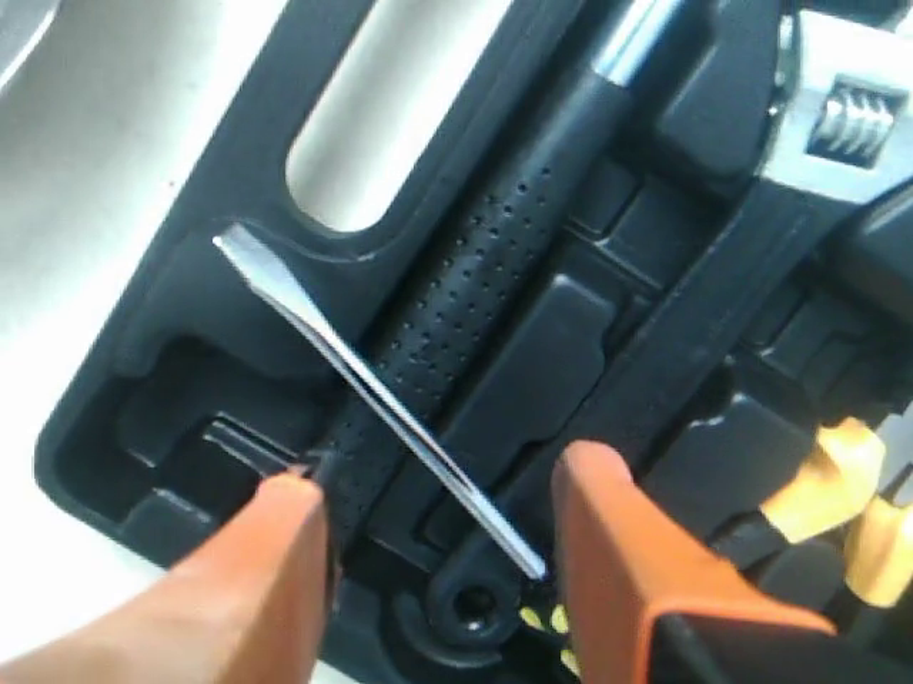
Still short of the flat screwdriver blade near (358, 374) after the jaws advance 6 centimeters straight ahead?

no

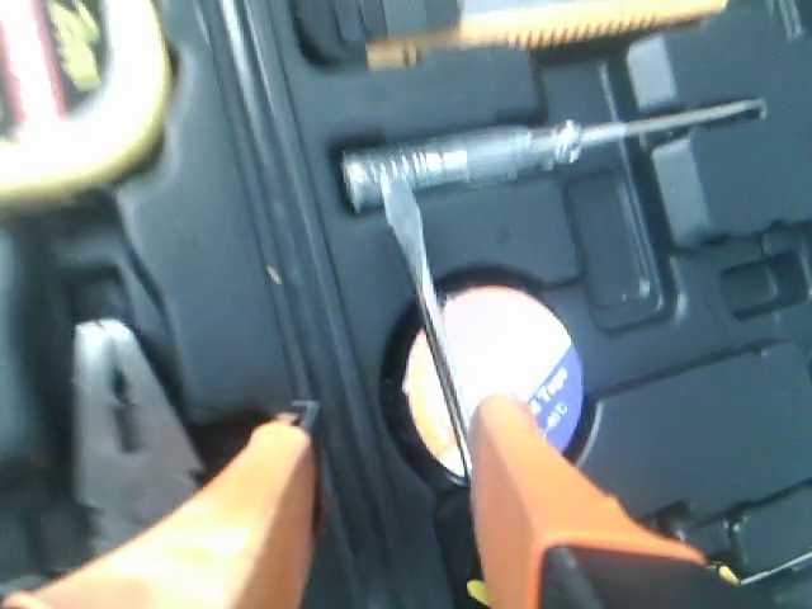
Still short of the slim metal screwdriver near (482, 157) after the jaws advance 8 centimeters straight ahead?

no

